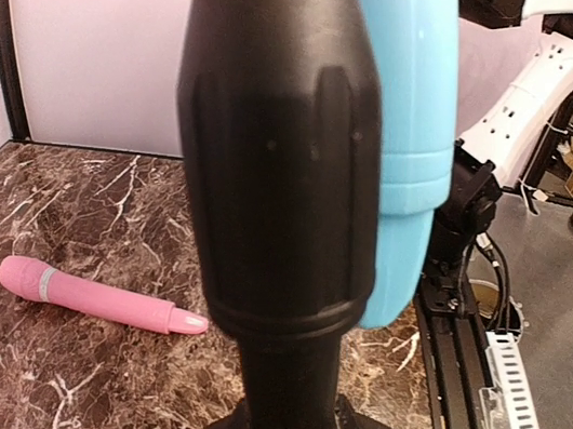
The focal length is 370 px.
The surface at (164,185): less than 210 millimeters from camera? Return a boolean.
false
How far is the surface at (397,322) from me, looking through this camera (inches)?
The camera is 14.8 inches from the surface at (397,322).
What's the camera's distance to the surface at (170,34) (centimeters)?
51.3 centimeters.
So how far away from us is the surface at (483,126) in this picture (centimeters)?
36.2 centimeters or so.
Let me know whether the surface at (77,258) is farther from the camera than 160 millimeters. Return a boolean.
true
